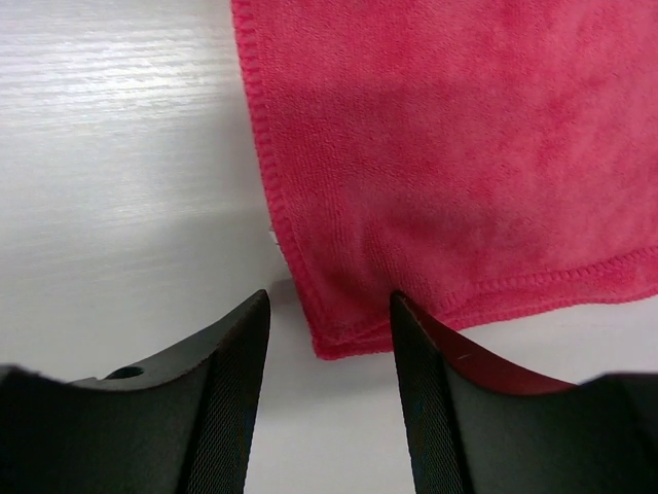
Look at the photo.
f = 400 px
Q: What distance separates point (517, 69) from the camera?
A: Its depth is about 14.1 cm.
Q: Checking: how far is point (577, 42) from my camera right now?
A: Maybe 14.2 cm.
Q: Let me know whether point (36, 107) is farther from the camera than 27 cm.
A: no
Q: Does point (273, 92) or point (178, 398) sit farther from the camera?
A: Point (273, 92) sits farther back.
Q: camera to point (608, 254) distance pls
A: Approximately 16.9 cm.
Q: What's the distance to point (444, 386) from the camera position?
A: Roughly 7.5 cm from the viewpoint.
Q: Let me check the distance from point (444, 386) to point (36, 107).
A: 14.1 cm or so.
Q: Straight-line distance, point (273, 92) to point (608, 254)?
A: They're about 15.0 cm apart.
